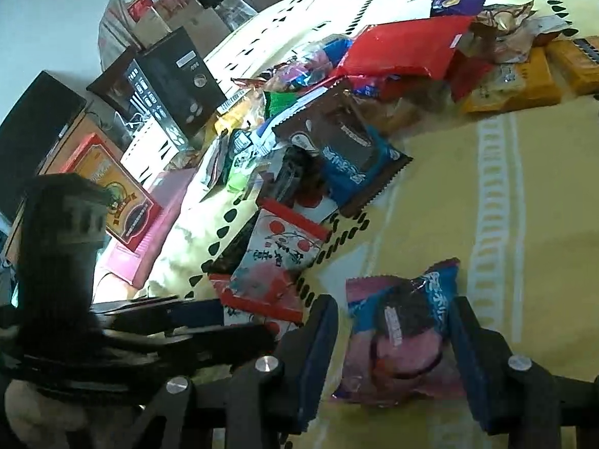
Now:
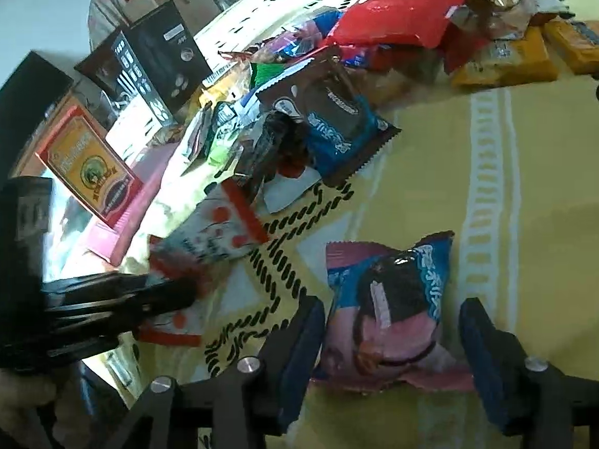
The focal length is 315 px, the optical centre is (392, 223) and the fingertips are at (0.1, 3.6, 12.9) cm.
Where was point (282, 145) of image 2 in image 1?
[301, 178]
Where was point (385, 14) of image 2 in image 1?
[392, 44]
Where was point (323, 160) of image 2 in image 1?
[339, 191]
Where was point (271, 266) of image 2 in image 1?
[294, 294]
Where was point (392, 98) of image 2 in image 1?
[402, 126]
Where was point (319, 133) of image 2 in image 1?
[334, 165]
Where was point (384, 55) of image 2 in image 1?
[393, 84]
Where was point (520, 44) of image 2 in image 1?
[524, 67]
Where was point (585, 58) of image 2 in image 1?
[587, 78]
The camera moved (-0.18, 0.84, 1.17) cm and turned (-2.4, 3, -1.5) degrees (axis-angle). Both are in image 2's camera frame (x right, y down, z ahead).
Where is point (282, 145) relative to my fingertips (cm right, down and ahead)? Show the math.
Match in image 1: (301, 178)
Lens distortion: too large to triangulate
Estimated depth: about 19.2 cm
Right of the camera: about -7.2 cm
Down from the camera: about -5.1 cm
From the fingertips = (right, down, depth) - fingertips = (-7.2, -5.1, 19.2) - (0.1, 3.6, 12.9) = (-7.3, -8.7, 6.3) cm
Between the fingers? no
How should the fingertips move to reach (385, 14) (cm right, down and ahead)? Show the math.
Match in image 1: (392, 44)
Lens distortion: too large to triangulate
Estimated depth: about 19.3 cm
Right of the camera: about -0.5 cm
Down from the camera: about -15.4 cm
From the fingertips = (right, down, depth) - fingertips = (-0.5, -15.4, 19.3) - (0.1, 3.6, 12.9) = (-0.6, -19.0, 6.4) cm
Between the fingers? no
